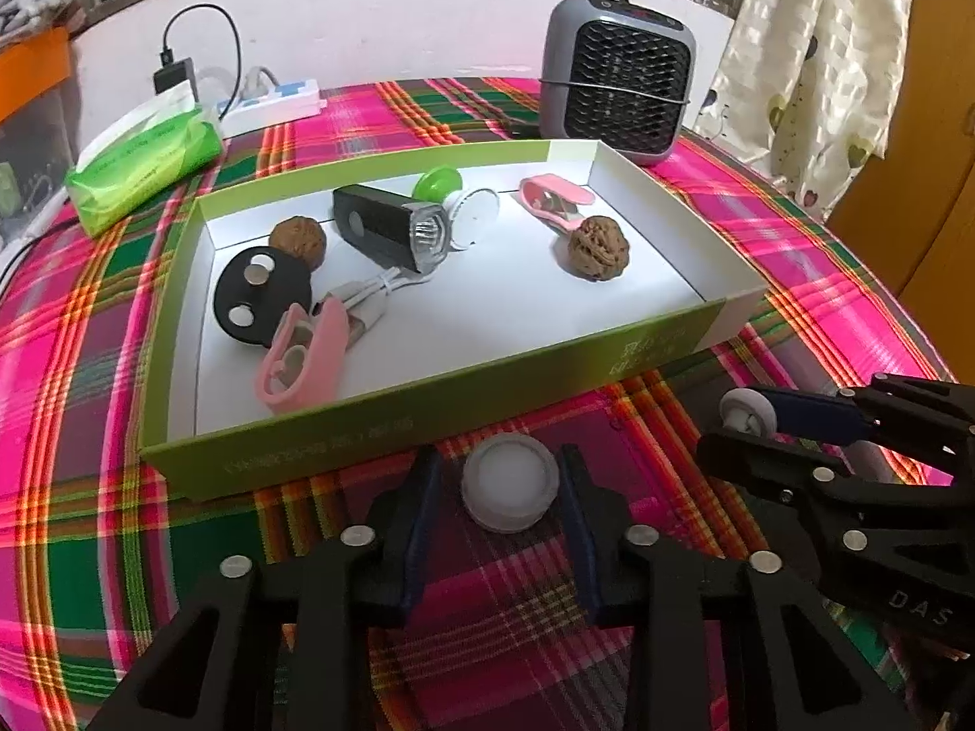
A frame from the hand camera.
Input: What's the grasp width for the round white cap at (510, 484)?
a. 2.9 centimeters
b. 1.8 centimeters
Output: a
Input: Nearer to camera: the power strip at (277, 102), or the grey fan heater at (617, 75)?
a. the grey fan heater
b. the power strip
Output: a
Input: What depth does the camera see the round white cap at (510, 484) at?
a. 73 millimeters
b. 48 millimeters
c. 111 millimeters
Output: c
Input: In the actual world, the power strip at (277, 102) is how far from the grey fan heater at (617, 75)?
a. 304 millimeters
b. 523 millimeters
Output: a
